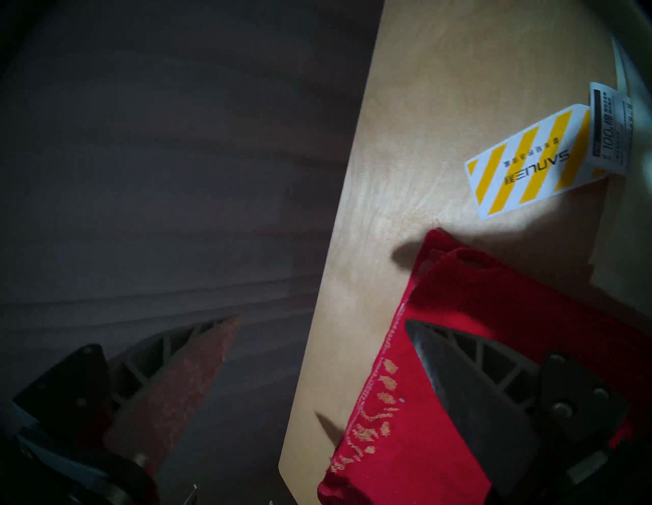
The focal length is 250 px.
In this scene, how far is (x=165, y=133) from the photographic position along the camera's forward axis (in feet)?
1.824

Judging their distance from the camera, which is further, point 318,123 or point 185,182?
point 318,123

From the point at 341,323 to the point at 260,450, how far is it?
5.431 feet

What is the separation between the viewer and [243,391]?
107.2cm

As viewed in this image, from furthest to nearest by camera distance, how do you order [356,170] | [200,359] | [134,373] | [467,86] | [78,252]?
[78,252]
[356,170]
[467,86]
[200,359]
[134,373]

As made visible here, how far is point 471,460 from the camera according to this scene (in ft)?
0.418

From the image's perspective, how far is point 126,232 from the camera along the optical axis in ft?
1.948

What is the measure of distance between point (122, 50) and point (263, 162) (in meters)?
0.456

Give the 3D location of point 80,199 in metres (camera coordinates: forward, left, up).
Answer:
(0.498, 0.586, 0.124)

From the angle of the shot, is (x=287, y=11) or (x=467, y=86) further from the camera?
(x=287, y=11)

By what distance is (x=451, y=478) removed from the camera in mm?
137

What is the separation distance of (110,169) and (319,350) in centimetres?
63.5

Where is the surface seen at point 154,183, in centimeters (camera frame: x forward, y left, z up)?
(59.0, 43.1, 17.3)

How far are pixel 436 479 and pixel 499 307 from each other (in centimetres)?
13.7

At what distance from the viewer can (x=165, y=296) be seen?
712mm

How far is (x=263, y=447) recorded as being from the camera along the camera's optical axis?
4.495 ft

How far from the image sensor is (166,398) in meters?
0.063
